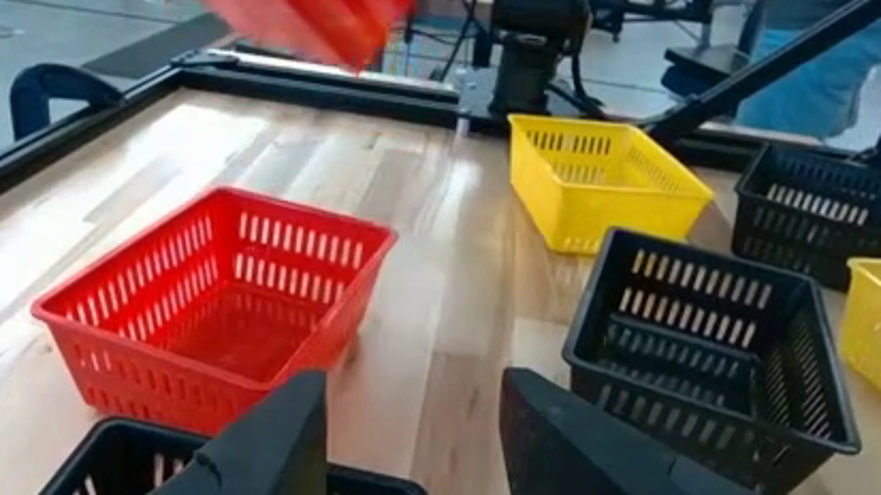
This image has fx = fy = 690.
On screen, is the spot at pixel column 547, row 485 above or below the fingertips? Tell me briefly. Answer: In the image, the spot at pixel column 547, row 485 is below the fingertips.
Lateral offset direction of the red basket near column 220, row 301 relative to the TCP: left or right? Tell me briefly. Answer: For the red basket near column 220, row 301, it's left.
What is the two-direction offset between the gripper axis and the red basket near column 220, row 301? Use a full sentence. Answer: Move the gripper 9.3 cm to the left and 9.2 cm down.
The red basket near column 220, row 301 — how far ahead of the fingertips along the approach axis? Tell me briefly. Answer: About 27.7 cm along the axis.
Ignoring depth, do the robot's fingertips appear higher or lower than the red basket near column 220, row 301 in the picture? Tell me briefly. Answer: In the picture, the robot's fingertips appear lower than the red basket near column 220, row 301.
